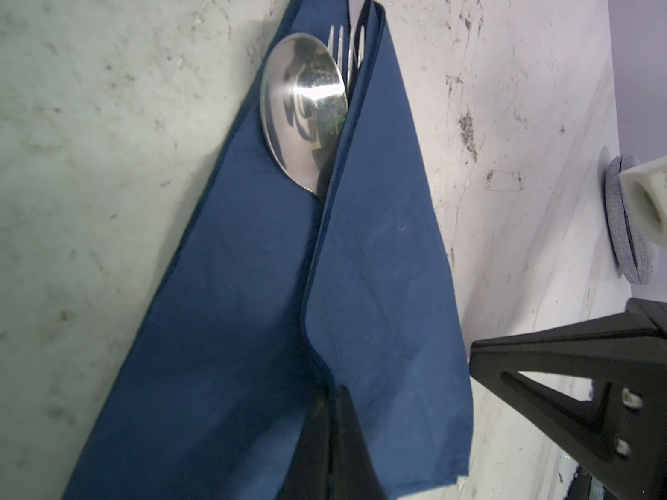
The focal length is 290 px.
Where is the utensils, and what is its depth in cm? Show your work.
Pixel: (308, 107)
Edge pixels: (284, 172), (319, 39)
Apparent span = sqrt((319 - 284)^2 + (172 - 39)^2) = 138 px
True span: about 4.8 cm
Depth = focal length * true span / apparent span = 290 * 4.8 / 138 = 10.1 cm
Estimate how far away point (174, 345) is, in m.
0.084
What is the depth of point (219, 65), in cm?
9.3
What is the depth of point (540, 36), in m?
0.234
